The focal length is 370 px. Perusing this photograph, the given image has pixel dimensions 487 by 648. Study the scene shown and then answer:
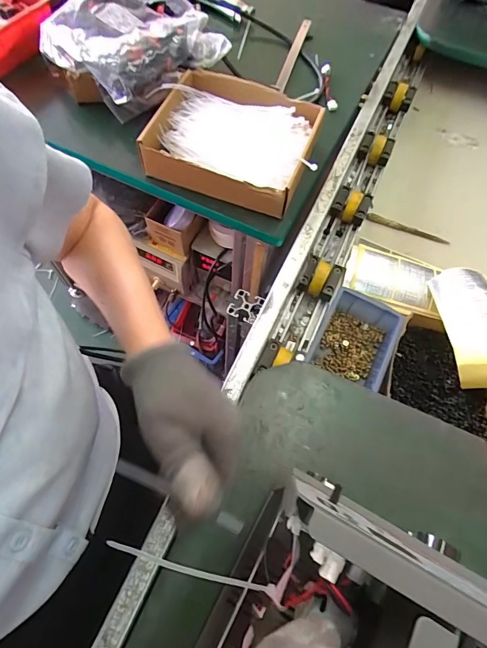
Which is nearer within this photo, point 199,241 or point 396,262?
point 396,262

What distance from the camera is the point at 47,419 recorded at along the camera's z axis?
23.1cm

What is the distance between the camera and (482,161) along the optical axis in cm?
76.6

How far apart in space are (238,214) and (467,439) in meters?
0.385

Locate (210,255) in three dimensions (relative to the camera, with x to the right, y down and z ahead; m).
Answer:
(-0.066, -0.138, 0.757)

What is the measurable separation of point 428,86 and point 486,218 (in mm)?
311

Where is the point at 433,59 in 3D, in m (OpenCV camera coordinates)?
(0.398, -0.556, 0.785)

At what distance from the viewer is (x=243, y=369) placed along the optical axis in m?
0.423

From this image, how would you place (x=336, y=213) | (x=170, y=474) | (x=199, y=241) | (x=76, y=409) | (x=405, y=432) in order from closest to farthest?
1. (x=170, y=474)
2. (x=76, y=409)
3. (x=405, y=432)
4. (x=336, y=213)
5. (x=199, y=241)

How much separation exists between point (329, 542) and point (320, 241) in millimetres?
455

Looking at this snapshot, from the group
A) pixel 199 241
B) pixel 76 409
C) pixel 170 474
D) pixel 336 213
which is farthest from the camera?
pixel 199 241

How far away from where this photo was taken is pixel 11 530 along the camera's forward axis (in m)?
0.217

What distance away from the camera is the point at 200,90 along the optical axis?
21.98 inches

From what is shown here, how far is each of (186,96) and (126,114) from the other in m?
0.114

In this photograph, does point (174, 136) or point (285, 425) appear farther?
point (174, 136)

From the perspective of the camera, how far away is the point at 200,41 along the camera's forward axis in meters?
0.568

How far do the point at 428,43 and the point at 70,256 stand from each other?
33.36 inches

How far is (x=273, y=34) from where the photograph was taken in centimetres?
70.5

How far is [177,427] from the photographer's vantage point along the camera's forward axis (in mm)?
232

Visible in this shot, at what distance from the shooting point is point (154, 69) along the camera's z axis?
54.6 centimetres

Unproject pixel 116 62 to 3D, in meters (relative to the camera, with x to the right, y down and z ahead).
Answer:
(-0.177, -0.363, 0.520)

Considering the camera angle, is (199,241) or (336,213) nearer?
(336,213)

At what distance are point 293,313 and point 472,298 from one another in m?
0.232
